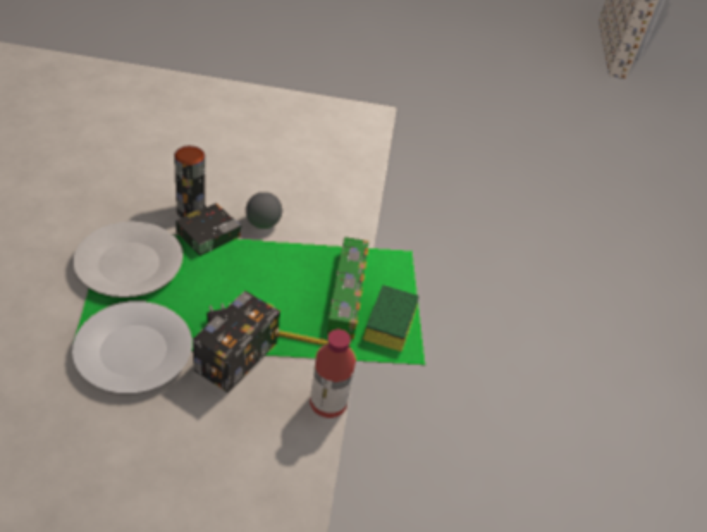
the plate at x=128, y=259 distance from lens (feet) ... 4
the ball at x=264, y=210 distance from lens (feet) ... 5
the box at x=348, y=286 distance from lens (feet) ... 4
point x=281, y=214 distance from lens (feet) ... 5
